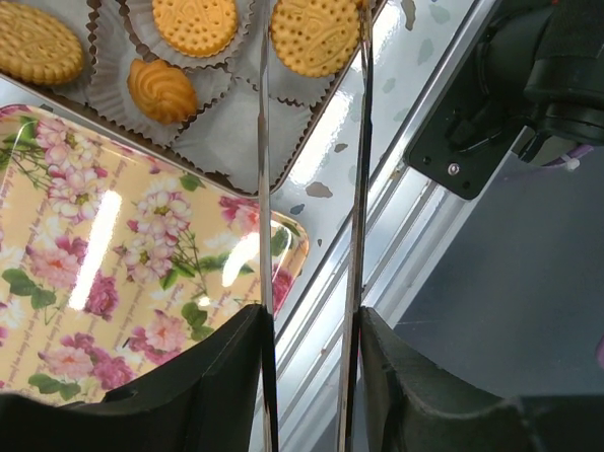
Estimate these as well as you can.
Along the tool's pointing axis, how far past the tip is the flowered tray at (129, 257)? (Unit: inches) Round it.
About 4 inches.

How much further along its pointing direction must the tool tip go to reach the level of the golden-brown round cookie at (199, 27)? (Unit: inches) Round it.
7 inches along the approach axis.

In which direction and by how much should the end effector translate sideways to align with the flowered tray at (129, 257)? (Unit: inches) Round it.
Probably 5 inches left.

quick check: the golden-brown round cookie at (199, 27) left or right of the tool tip
Looks like left.

